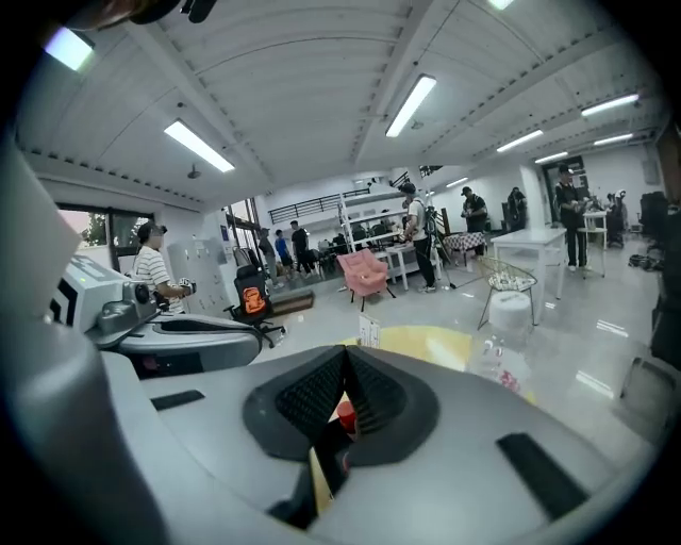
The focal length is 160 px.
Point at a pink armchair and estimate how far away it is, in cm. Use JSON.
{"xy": [365, 273], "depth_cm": 277.4}
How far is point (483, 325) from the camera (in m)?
1.296
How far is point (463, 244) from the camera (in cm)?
293.0
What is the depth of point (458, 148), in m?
3.037
